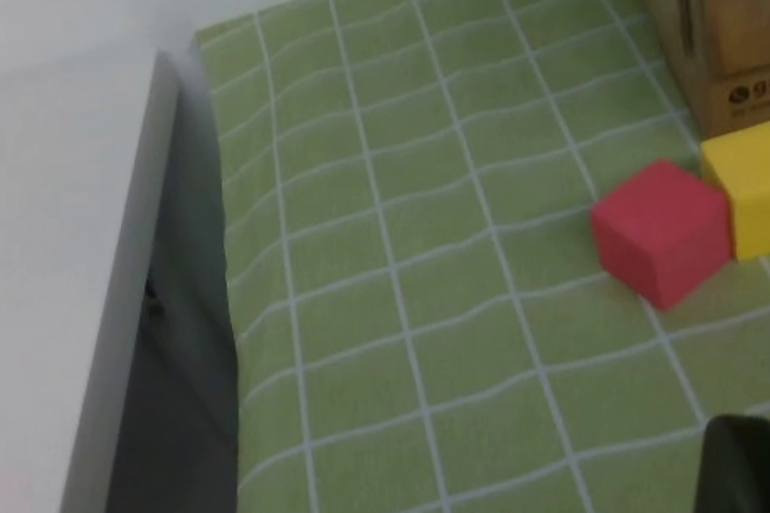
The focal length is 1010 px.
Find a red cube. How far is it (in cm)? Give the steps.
Pixel: (661, 227)
Endpoints: (611, 273), (716, 189)
Apparent size = sqrt((716 - 611)**2 + (273 - 189)**2) = 134 px
Physical size ~ 5.7 cm
Depth = focal length * physical size / apparent size = 1010 * 5.7 / 134 = 43.0 cm
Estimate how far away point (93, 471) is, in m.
0.477
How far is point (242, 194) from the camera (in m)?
0.591
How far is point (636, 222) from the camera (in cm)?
41.7
